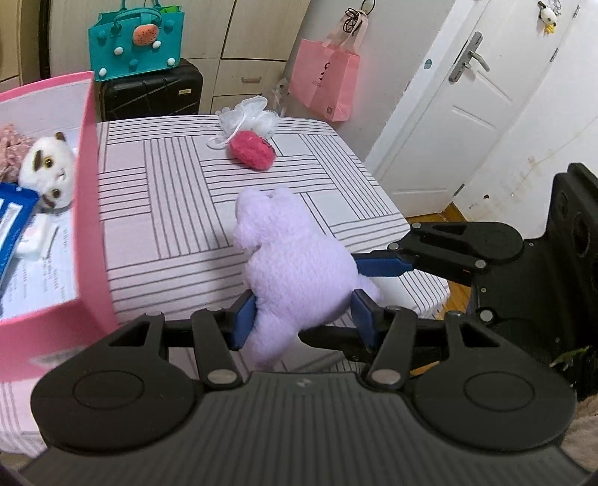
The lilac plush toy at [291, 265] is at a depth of 0.15 m.
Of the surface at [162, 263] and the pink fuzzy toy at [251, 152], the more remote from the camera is the pink fuzzy toy at [251, 152].
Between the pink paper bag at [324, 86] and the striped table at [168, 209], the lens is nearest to the striped table.
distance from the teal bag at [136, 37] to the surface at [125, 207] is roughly 0.65 m
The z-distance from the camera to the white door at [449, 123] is 0.96 m.
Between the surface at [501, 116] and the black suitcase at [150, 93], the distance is 1.54 m.
